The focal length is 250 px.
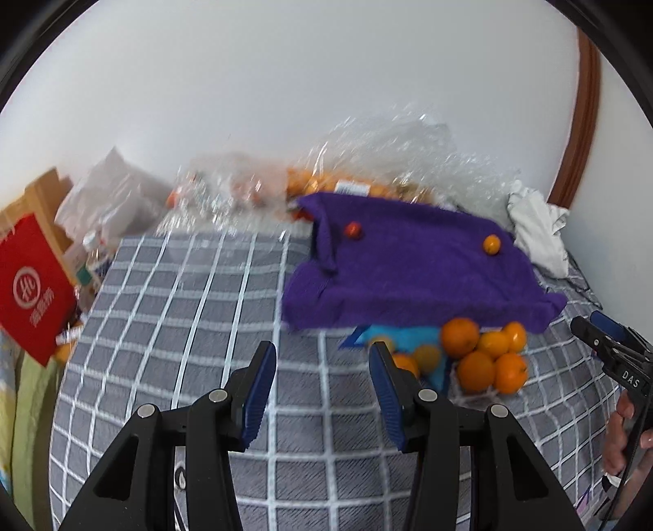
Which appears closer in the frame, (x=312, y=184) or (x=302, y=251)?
(x=302, y=251)

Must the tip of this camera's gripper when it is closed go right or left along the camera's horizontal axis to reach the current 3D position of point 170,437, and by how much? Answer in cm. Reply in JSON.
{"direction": "left", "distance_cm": 4.9}

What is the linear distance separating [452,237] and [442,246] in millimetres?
47

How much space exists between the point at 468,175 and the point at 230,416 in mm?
539

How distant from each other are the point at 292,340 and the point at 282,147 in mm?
390

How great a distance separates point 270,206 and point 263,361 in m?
0.287

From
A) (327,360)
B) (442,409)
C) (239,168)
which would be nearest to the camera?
(442,409)

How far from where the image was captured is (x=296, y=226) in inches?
14.07

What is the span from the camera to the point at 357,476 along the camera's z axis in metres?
0.141

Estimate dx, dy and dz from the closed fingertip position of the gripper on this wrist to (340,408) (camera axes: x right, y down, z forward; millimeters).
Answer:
(14, 64, 51)

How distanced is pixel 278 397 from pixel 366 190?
0.339 meters

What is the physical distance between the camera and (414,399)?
2.91 inches

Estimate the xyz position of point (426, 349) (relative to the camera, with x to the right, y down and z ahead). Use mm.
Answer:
(92, 59, 205)

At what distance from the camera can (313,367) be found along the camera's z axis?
20.7cm

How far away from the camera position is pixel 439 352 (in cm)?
20.4

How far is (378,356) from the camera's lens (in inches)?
3.97

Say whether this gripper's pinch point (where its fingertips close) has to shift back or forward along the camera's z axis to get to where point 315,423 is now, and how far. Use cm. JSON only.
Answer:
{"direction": "forward", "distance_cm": 4.1}

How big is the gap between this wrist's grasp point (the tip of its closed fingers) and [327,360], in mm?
89

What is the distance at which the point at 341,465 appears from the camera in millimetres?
148

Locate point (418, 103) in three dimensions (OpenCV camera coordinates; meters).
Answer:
(0.188, -0.355, 0.374)

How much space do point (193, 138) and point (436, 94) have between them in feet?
1.652

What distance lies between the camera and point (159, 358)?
0.628 feet

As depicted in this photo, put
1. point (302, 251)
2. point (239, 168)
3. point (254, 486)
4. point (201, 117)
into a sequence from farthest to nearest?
point (201, 117) → point (239, 168) → point (302, 251) → point (254, 486)

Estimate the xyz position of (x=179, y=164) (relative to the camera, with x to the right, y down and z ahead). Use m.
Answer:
(-0.315, -0.261, 0.442)

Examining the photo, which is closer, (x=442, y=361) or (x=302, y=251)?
(x=442, y=361)

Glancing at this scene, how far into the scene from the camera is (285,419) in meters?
0.172
